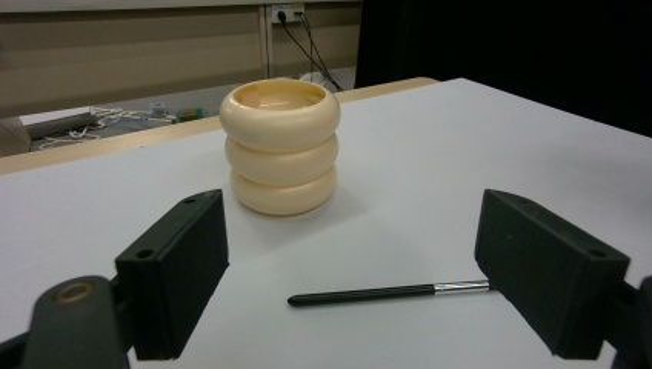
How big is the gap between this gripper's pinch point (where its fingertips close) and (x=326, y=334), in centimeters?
12.5

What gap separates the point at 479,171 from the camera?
1.236 feet

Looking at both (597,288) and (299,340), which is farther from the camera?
(299,340)

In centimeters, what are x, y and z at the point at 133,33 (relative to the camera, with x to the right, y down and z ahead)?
(-75.8, -59.6, 130.0)

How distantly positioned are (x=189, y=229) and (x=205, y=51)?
159.1 cm

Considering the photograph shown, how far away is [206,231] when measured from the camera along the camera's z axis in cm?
8.5

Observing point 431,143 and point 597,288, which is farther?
point 431,143

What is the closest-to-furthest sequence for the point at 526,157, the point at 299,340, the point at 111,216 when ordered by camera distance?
the point at 299,340
the point at 111,216
the point at 526,157

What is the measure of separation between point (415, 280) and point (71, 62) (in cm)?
153.8

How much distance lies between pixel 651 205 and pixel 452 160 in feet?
0.635

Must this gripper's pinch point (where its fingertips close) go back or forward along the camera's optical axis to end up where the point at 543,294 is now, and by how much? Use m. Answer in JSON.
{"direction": "back", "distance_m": 0.038}

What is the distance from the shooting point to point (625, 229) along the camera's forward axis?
302 mm

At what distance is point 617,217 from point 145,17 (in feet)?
5.067

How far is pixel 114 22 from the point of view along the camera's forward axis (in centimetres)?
125.3

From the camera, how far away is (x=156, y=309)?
0.067 meters

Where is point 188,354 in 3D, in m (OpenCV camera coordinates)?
(-0.079, 0.098, 0.191)

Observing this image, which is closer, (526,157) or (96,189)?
(96,189)

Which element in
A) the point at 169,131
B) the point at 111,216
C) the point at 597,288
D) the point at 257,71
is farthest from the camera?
the point at 257,71

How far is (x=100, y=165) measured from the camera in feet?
1.170

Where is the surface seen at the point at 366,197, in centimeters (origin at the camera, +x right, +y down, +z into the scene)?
(4.0, 1.2, 32.7)

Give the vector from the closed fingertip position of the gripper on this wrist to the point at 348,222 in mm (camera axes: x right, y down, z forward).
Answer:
(10, 26, 182)

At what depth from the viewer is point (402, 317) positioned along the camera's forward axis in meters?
0.218

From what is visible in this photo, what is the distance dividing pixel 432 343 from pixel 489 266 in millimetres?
134

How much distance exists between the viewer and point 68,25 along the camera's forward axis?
3.912 ft

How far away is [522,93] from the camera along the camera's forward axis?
1037mm

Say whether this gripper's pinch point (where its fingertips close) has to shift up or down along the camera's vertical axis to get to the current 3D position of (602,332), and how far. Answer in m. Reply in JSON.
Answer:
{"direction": "down", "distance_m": 0.023}

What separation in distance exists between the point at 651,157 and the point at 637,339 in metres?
0.504
